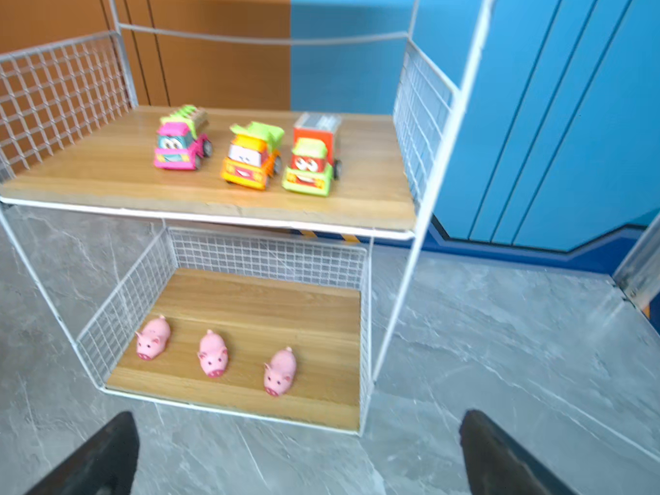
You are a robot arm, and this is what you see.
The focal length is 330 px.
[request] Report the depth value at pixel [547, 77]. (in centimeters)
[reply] approximately 45.3 cm
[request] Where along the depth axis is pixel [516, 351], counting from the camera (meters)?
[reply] approximately 0.459 m
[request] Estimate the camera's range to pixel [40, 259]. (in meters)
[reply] approximately 0.503 m
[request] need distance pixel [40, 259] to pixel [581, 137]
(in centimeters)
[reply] approximately 85.3 cm
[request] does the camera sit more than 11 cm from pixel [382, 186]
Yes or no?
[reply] yes
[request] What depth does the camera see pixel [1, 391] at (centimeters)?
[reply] approximately 34.6 cm
